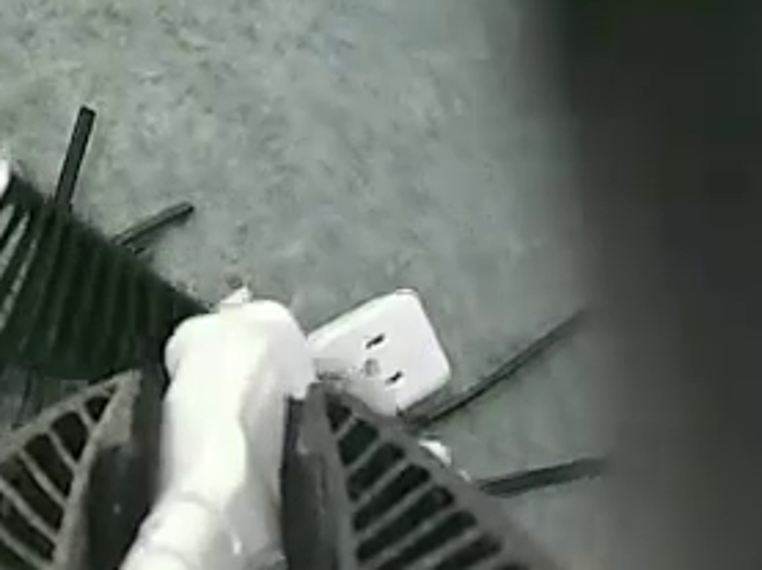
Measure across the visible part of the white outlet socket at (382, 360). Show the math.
Actual size ≈ 3.1 cm
Endpoints: (355, 307), (406, 408)
Size in pixels = √((406 − 355)² + (408 − 307)²) = 113 px
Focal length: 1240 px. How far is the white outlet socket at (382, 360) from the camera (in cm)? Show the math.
Depth = focal length × actual size / size in pixels = 1240 × 3.1 / 113 = 34.0 cm
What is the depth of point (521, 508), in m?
0.36
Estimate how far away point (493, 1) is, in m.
0.44
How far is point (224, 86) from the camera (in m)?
0.40
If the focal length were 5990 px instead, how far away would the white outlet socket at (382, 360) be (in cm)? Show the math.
Depth = focal length × actual size / size in pixels = 5990 × 3.1 / 113 = 164.3 cm
